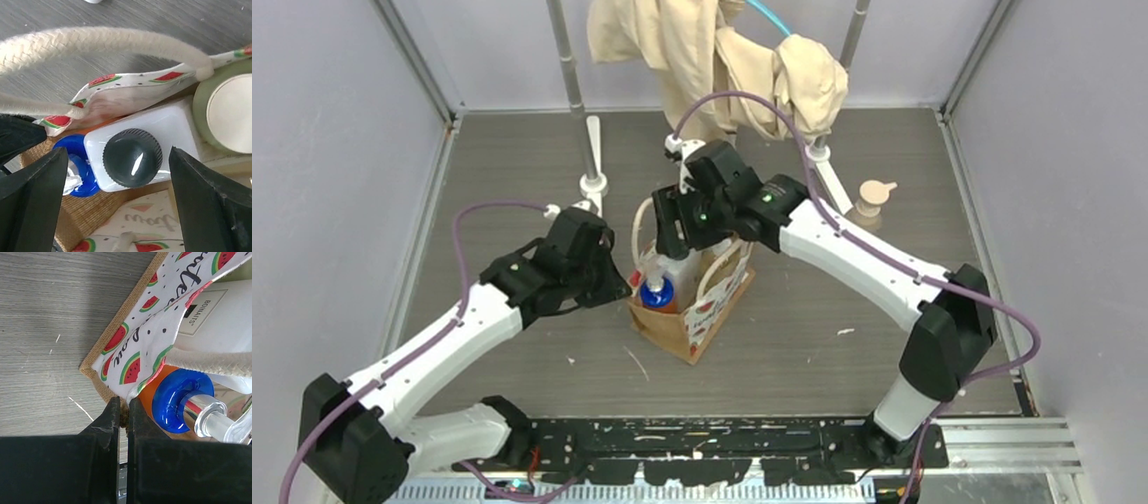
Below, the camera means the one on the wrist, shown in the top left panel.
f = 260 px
Lateral shift needed to align the end effector with the jar at (251, 110)?
(1) 3.0 in left
(2) 3.0 in right
2
So is the white bottle at (167, 126) left of the fingers, or right of them?
(1) right
(2) left
1
Let me know the depth of the white bottle at (167, 126).
(1) 2.0 in
(2) 3.5 in
(3) 6.2 in
3
Would the jar at (251, 110) remain out ahead of the end effector after it moves 1.1 in forward?
(1) Yes
(2) No
2
